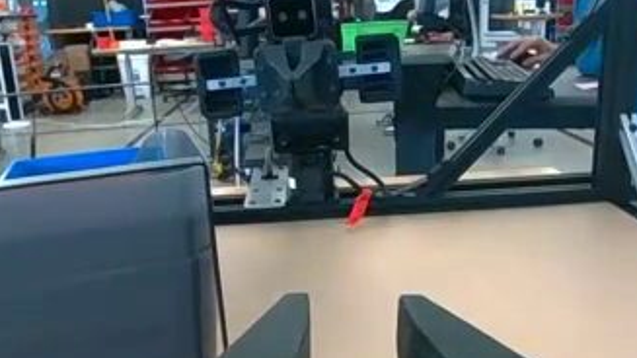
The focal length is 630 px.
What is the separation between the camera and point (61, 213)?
0.287 m

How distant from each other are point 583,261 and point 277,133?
35.7 cm

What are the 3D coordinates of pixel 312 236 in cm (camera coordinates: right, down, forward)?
(-0.7, 6.4, 69.2)

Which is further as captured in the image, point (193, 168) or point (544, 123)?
point (544, 123)

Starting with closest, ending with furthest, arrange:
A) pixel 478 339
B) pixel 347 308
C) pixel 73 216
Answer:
pixel 478 339
pixel 73 216
pixel 347 308

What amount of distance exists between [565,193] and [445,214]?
15.1 centimetres

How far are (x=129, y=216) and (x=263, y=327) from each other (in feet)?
0.733

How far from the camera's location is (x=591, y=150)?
31.05 inches

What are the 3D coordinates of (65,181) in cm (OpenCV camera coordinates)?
(-11.5, 0.2, 28.1)

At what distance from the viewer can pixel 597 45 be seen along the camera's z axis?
0.775m

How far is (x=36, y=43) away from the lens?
163.74 inches

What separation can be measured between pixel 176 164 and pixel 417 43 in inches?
39.59

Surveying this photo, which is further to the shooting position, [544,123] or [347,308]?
[544,123]

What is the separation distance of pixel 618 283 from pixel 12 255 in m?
0.479

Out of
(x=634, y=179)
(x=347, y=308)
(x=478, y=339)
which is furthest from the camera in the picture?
(x=634, y=179)

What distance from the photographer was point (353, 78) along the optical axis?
60.0cm

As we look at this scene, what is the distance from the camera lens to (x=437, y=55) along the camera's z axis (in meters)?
1.225

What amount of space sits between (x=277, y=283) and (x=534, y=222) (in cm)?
30.5

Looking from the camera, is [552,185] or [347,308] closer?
[347,308]

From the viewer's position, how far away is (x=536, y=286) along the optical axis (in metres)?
0.544

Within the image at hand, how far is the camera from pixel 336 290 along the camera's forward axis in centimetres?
55.7

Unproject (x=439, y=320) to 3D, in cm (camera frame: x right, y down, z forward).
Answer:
(1.8, 2.1, 9.3)

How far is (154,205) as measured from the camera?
0.979 ft
